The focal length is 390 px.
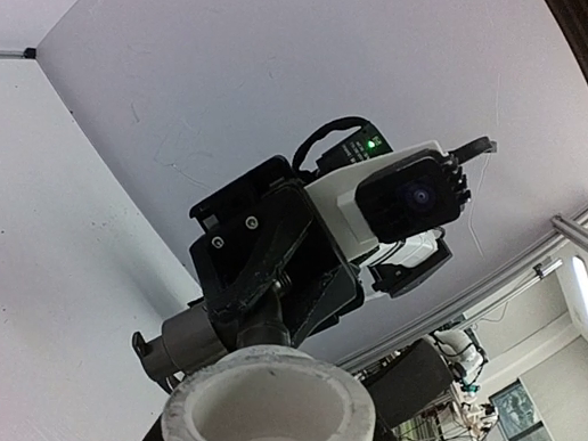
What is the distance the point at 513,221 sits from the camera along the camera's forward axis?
29.67 inches

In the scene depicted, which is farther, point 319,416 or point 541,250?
point 541,250

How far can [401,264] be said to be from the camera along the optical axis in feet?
1.731

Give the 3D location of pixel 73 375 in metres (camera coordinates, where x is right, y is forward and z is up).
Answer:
(-0.284, 0.421, -0.204)

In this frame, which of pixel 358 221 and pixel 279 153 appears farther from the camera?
pixel 279 153

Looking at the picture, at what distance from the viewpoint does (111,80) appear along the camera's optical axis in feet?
2.381

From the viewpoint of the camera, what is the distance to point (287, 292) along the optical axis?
191mm

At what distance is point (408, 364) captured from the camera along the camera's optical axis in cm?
140.8

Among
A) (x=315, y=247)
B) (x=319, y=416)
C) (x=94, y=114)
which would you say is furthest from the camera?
(x=94, y=114)

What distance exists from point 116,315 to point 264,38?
1.848ft

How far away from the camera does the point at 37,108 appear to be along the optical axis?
62.4cm

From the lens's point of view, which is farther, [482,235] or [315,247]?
[482,235]

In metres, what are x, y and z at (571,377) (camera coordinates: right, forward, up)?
(4.023, 4.318, -2.271)

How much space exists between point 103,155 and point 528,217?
36.77 inches

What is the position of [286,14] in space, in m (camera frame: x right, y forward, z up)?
(-0.011, 0.668, 0.392)

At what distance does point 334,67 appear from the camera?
694 millimetres

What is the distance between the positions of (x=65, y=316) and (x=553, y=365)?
6.411 metres

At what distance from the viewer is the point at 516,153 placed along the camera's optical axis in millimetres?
708

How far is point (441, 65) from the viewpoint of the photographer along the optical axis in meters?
0.671

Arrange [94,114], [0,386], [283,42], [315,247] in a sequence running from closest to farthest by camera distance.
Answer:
[315,247] < [0,386] < [283,42] < [94,114]

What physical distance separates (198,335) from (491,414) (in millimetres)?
3043

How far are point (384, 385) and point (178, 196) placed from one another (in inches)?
43.85
